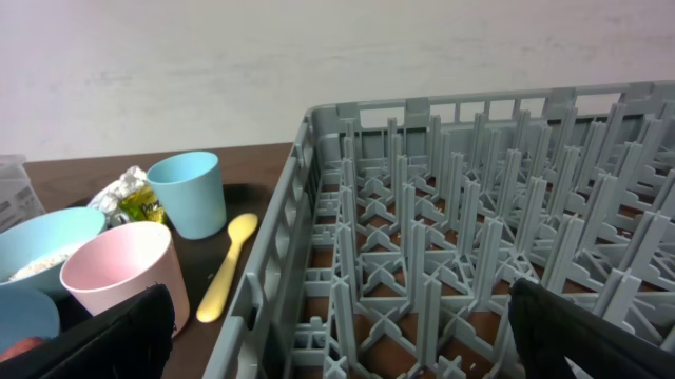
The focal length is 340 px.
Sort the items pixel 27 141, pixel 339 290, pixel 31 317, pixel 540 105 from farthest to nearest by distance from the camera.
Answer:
1. pixel 27 141
2. pixel 540 105
3. pixel 31 317
4. pixel 339 290

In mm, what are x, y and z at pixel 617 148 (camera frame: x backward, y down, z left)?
(-444, -51, -371)

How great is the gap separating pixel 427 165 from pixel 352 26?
24.8 centimetres

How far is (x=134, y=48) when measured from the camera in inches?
21.92

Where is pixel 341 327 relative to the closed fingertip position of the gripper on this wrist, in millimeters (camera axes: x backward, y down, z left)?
(-130, 58, -5)

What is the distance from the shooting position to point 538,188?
279 millimetres

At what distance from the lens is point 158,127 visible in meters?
0.624

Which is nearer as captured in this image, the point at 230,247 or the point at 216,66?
the point at 230,247

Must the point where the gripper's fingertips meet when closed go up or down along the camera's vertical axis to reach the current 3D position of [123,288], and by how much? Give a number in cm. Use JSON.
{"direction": "down", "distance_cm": 3.4}

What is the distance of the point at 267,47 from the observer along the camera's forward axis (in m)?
0.549

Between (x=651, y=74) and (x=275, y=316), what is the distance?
689 millimetres

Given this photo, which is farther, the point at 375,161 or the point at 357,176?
the point at 375,161

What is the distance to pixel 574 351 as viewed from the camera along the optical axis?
2.57 inches

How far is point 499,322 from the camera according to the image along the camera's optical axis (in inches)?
10.26

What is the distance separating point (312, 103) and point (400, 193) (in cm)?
27.3

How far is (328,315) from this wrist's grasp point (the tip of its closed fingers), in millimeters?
193

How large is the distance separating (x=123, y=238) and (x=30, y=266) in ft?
0.589

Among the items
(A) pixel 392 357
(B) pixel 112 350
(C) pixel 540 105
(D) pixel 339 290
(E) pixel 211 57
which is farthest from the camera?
(E) pixel 211 57

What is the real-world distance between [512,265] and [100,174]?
2.102ft

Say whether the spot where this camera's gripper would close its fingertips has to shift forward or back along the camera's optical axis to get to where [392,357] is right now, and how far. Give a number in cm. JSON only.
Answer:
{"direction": "forward", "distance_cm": 15.4}

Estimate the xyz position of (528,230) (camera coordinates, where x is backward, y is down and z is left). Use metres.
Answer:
(-0.302, 0.038, -0.173)

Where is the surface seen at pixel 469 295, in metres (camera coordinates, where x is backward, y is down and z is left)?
(-0.277, 0.087, -0.110)

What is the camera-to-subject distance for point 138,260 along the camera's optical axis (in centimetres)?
29.6

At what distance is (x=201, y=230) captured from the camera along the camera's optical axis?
1.271 ft

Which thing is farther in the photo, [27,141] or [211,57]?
[27,141]

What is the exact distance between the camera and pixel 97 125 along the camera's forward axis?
627 mm

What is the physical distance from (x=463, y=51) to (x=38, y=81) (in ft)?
2.369
